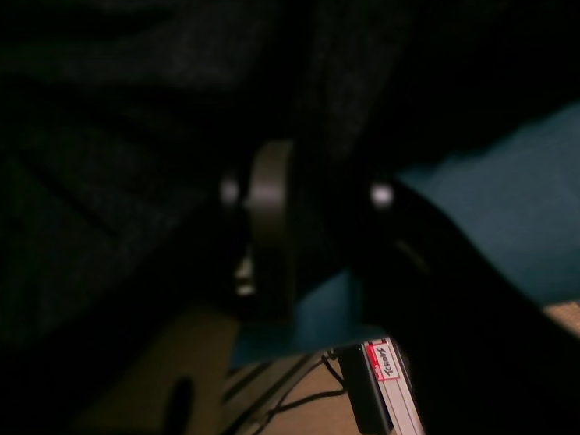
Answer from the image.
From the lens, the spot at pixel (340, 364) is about 937 mm away.
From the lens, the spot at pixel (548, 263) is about 102 mm away.
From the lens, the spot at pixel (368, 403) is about 915 mm away.
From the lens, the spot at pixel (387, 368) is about 879 mm away.
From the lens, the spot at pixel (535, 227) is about 101 mm away.
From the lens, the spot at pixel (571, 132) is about 97 mm away.
